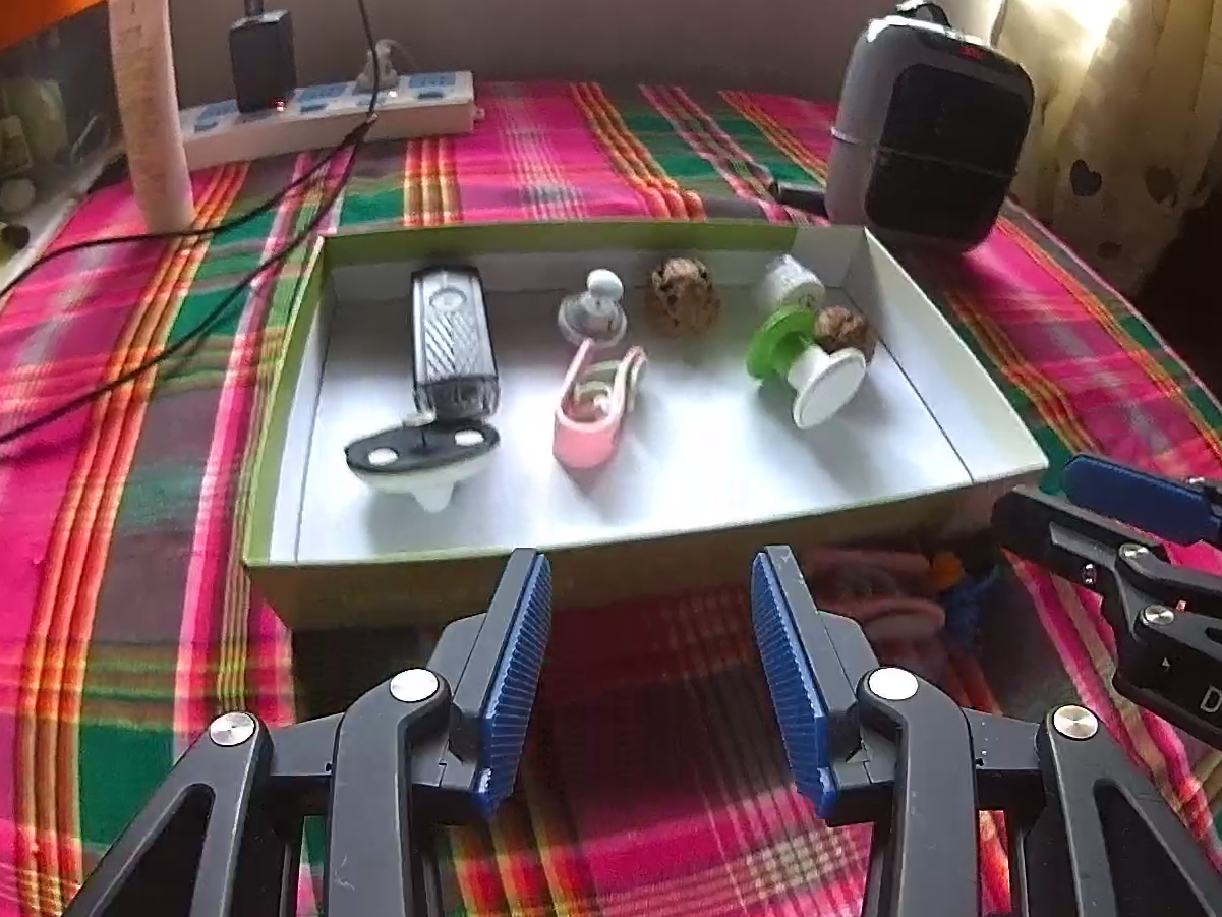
Q: If you tore the picture into two strips with a vertical tear separating the power strip from the walnut, which strip would the walnut be on, the right or left strip?
A: right
Q: After the wrist spins the camera half a turn around its viewing axis, where would the white knob be relative to the green-and-white spool: left or right?
A: right
Q: Does a leftward nudge carry the green-and-white spool away from the centre or toward the centre of the image?
A: toward the centre
Q: Shifting my gaze from the pink clip to the white cap at (787, 282) in this shot, do my eyes move right or left?
A: right
Q: Which has less clearance from the photo's top edge, the power strip or the walnut?
A: the power strip
Q: If the power strip and the pink clip swapped places, would the power strip look smaller to the camera afterward?
A: no
